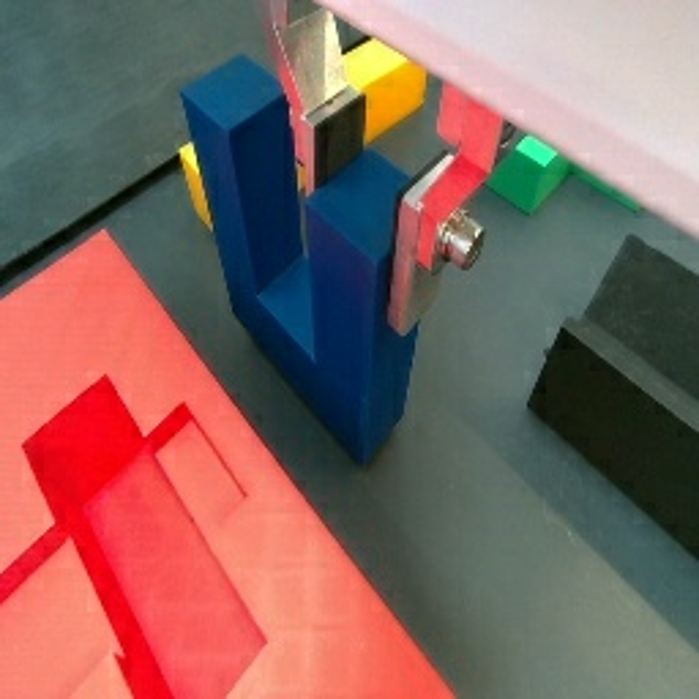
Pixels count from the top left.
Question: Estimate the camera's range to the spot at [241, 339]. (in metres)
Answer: about 0.247 metres

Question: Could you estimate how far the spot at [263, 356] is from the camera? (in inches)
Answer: about 9.5 inches

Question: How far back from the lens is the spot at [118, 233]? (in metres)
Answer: about 0.293 metres

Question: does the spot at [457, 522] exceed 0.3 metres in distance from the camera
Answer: no

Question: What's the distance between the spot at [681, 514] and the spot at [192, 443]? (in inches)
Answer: about 8.0 inches

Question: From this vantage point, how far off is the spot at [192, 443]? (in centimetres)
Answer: about 16.6 centimetres

